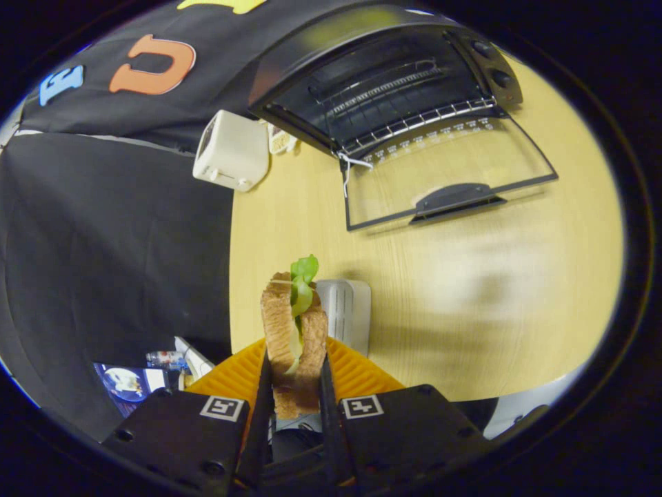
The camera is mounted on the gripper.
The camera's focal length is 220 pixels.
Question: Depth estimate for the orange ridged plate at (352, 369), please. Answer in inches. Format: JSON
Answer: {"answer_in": 3.9}

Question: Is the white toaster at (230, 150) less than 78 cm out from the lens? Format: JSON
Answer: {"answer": true}

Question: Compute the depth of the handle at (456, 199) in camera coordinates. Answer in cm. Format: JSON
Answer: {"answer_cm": 19.1}

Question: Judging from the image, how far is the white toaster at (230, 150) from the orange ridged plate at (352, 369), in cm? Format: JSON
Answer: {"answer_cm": 46.5}

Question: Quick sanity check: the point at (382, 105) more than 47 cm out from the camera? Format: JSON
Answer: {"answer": false}

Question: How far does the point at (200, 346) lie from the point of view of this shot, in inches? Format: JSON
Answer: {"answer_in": 32.9}

